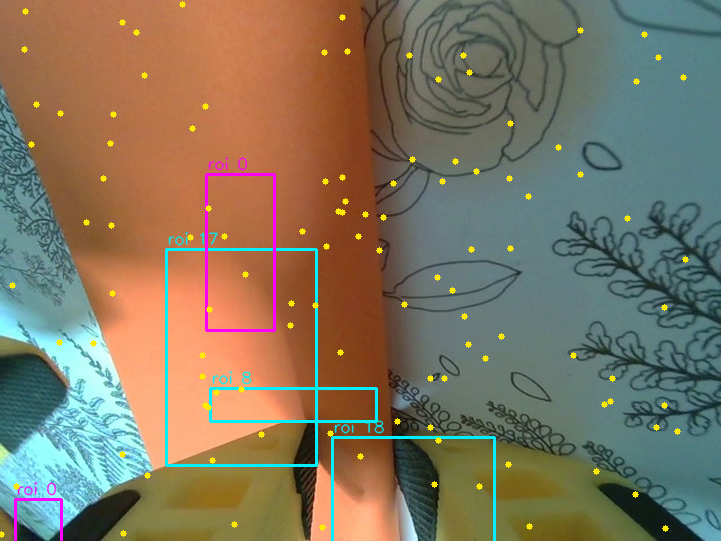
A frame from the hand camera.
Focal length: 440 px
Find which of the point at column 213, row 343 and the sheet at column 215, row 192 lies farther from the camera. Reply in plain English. I'd go with the point at column 213, row 343.
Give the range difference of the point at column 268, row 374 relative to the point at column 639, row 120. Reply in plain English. 48 mm more distance.
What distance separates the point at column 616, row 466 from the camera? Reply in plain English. The depth is 69 mm.
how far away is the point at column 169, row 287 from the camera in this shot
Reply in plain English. Maybe 101 mm.
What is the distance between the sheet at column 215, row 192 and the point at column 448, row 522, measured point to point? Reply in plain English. Close to 68 mm.
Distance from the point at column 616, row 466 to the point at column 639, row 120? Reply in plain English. I get 53 mm.
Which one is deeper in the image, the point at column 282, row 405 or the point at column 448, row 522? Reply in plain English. It's the point at column 282, row 405.
